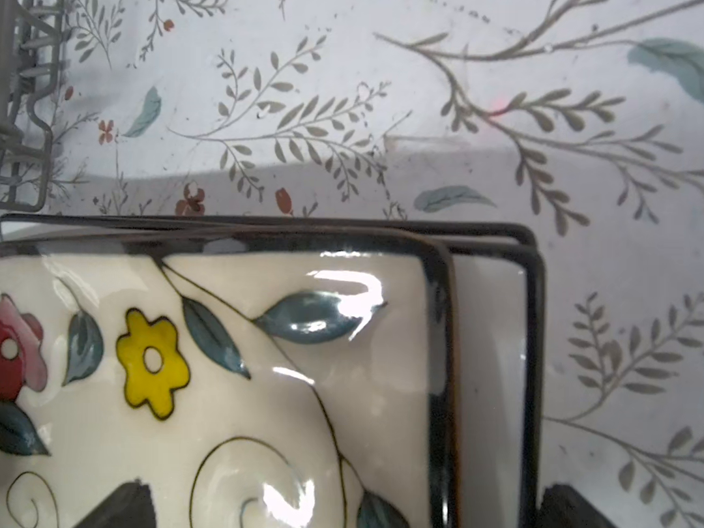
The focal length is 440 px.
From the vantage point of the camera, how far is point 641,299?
11.4 cm

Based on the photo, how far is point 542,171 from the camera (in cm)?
12.4

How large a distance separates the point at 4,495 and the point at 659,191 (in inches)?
9.66

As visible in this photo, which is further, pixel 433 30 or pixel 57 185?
pixel 57 185

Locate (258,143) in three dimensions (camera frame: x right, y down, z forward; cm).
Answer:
(-3.6, -4.4, 17.0)

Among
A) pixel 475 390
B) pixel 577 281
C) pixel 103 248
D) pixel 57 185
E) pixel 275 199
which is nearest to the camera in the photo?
pixel 475 390

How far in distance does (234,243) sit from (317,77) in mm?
71

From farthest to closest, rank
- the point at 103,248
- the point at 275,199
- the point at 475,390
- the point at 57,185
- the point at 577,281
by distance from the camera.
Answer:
the point at 57,185 → the point at 275,199 → the point at 103,248 → the point at 577,281 → the point at 475,390

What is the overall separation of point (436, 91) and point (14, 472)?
20.5 centimetres

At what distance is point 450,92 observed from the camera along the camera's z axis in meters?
0.136

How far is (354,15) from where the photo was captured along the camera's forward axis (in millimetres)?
152

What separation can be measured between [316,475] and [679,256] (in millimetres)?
106

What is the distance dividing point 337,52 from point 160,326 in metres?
0.106

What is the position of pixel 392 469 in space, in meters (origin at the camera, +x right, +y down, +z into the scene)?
(0.010, 0.045, 0.104)

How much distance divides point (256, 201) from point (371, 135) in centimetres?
5.2

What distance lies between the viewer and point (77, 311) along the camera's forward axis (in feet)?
0.501

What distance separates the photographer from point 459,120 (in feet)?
0.444

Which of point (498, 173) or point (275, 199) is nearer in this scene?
point (498, 173)

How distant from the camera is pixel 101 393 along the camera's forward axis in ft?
0.493

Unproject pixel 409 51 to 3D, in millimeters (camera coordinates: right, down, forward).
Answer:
(19, -65, 143)

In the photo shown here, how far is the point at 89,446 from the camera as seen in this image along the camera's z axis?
0.153 meters

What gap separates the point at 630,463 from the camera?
0.374 feet

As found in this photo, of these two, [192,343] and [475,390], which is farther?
[192,343]
